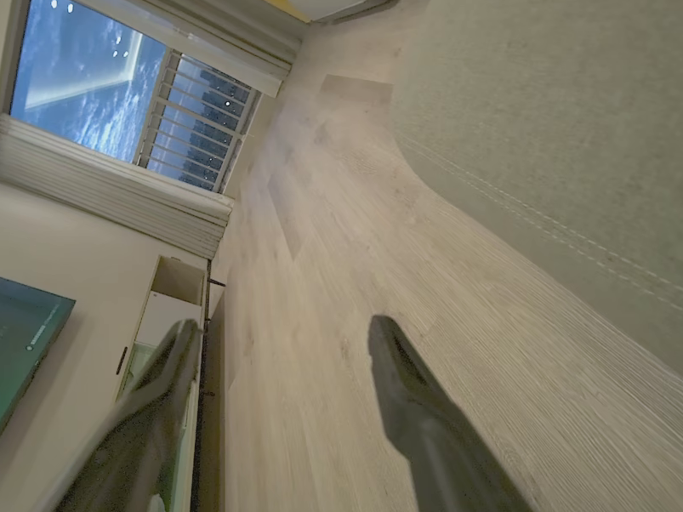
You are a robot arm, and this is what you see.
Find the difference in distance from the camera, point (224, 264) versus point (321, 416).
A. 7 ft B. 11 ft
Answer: A
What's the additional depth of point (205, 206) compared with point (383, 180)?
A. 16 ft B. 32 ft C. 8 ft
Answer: C
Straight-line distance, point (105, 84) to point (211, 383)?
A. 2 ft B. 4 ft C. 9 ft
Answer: C
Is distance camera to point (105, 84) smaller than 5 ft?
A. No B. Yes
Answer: A
